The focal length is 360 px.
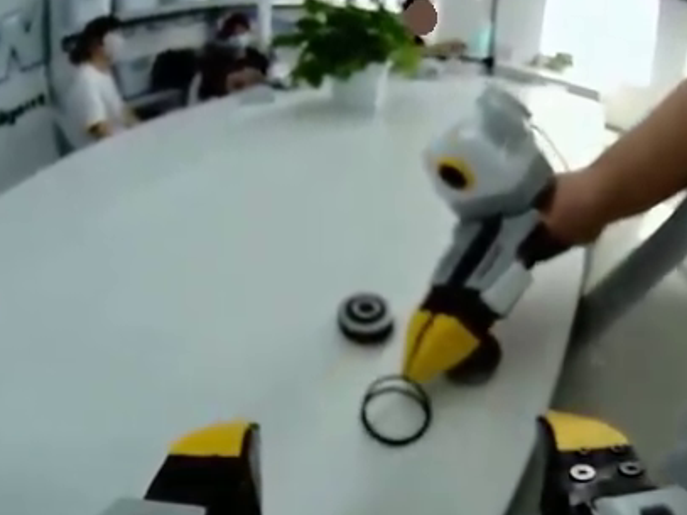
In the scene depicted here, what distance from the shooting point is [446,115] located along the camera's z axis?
0.84 m

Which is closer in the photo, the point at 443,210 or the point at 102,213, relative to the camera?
the point at 443,210

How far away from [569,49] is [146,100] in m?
4.71

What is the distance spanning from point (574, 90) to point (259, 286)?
13.325 feet

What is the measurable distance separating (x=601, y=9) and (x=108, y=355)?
5.42 meters

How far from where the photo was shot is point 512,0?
3550 mm

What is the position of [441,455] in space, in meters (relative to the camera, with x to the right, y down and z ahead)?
(0.056, 0.121, 0.190)

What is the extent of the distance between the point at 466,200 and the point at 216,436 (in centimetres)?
20.7

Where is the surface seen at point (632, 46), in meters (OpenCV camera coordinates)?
(3.545, -2.749, 2.842)

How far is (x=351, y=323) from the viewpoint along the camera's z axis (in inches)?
10.27

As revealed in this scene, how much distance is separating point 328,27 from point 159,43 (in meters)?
1.95

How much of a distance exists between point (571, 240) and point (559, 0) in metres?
5.16

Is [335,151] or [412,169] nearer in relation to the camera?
[412,169]

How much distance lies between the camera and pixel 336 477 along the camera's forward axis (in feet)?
0.60

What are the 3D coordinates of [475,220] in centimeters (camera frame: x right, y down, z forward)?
(9.8, -2.8, 25.4)

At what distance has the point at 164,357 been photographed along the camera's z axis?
0.26m

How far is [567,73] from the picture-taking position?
333.3cm

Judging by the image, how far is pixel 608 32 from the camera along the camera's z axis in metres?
2.96

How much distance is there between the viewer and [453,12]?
390.5 cm

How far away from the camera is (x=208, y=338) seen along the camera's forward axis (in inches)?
10.82

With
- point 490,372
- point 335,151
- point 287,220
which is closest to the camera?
point 490,372

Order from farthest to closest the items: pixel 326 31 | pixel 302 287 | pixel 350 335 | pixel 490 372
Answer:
pixel 326 31 > pixel 302 287 > pixel 350 335 > pixel 490 372

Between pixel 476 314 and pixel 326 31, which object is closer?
pixel 476 314
